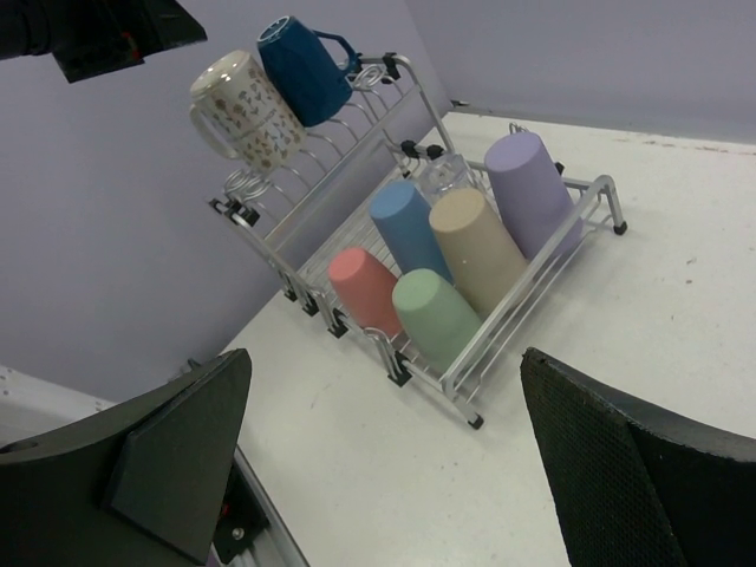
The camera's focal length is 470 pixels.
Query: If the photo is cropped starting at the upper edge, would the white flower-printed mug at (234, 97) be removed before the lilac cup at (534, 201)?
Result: yes
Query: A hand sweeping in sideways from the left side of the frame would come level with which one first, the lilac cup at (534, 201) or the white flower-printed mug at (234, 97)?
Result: the white flower-printed mug
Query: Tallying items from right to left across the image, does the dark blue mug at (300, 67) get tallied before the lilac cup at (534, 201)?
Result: no
